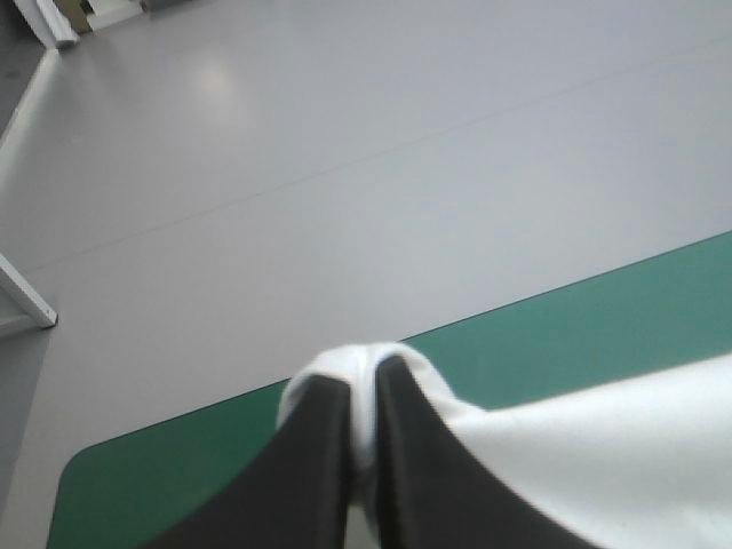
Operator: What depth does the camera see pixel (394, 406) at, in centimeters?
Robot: around 9.3 cm
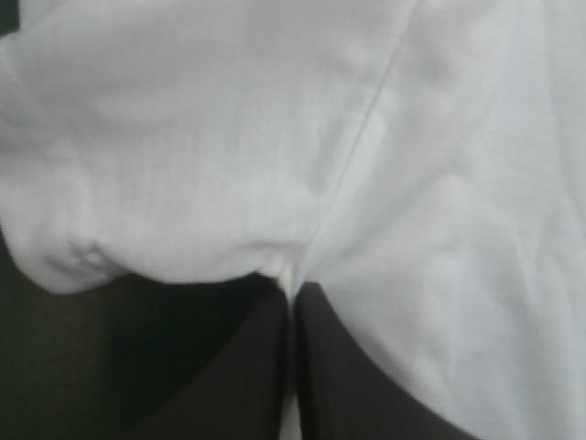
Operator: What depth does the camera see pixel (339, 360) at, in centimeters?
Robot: around 8.1 cm
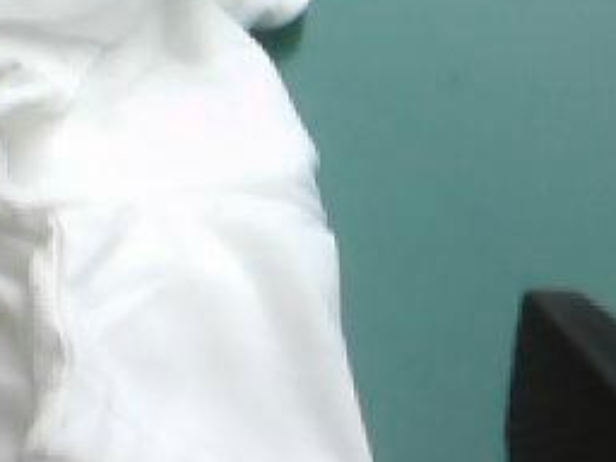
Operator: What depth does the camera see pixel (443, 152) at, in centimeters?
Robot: around 37.4 cm
